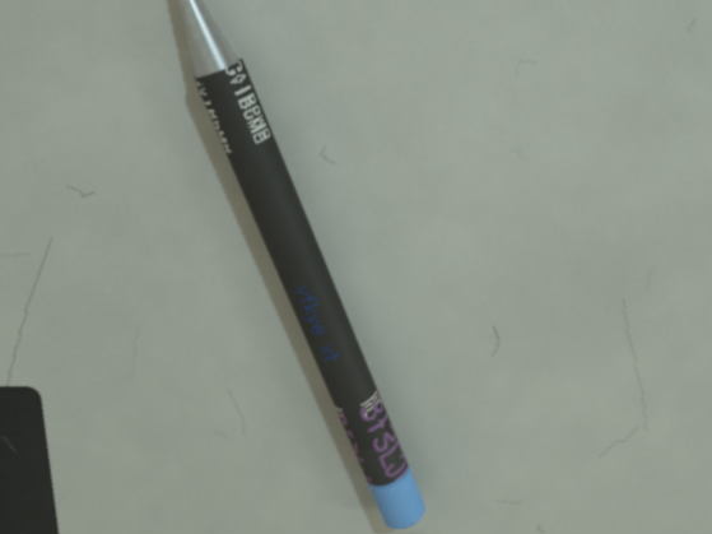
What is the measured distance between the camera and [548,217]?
0.209 meters

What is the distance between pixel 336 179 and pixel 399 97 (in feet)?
0.073

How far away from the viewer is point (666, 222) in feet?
0.690

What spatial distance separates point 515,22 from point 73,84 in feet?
0.301

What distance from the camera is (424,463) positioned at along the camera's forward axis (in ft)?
0.755

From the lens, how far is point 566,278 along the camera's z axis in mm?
214

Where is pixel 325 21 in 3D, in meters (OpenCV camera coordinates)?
(-0.006, -0.050, 0.192)

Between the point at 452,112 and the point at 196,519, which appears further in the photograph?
the point at 196,519

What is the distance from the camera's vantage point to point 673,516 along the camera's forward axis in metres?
0.239

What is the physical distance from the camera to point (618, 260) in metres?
0.213

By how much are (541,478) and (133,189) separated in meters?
0.120

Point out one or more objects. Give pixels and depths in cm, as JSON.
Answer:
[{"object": "pen", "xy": [297, 258], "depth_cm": 19.9}]

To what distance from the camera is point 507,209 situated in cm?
20.8

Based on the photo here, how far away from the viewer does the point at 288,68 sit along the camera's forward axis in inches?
7.70

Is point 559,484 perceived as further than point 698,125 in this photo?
Yes

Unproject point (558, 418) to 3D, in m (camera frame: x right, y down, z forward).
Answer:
(0.049, 0.037, 0.227)

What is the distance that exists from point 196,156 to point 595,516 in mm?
133
